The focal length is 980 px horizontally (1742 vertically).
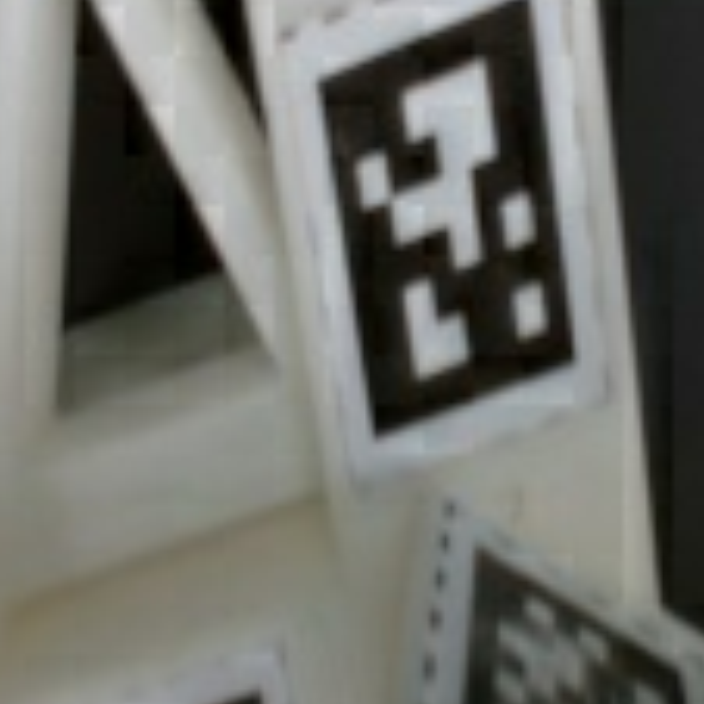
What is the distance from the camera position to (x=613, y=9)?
0.584 feet

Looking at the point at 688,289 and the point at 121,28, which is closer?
the point at 121,28

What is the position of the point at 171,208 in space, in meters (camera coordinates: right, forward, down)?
(-0.034, 0.195, -0.015)

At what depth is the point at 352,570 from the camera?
0.10 metres

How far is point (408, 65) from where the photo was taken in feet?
0.29

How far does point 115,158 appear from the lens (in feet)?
0.64

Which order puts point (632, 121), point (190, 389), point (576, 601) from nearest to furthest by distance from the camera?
point (576, 601), point (190, 389), point (632, 121)

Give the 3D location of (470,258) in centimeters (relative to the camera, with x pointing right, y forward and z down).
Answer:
(1.1, 9.0, -0.5)

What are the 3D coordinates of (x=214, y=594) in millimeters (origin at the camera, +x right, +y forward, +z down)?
(-14, 102, 14)

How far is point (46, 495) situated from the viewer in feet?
0.35

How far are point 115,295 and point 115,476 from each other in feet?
0.32

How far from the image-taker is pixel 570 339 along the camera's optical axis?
0.293 feet

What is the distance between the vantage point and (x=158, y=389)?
0.11 meters

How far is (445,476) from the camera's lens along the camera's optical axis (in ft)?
0.31

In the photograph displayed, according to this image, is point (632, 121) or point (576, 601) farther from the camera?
point (632, 121)

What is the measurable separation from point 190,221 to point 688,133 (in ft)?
0.31

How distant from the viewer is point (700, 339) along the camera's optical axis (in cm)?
18.6

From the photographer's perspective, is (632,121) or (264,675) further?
(632,121)

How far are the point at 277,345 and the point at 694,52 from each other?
10.8cm

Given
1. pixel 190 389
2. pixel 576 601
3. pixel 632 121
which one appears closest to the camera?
pixel 576 601

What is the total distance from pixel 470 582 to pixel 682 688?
20 millimetres

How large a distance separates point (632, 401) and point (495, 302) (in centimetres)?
1.4
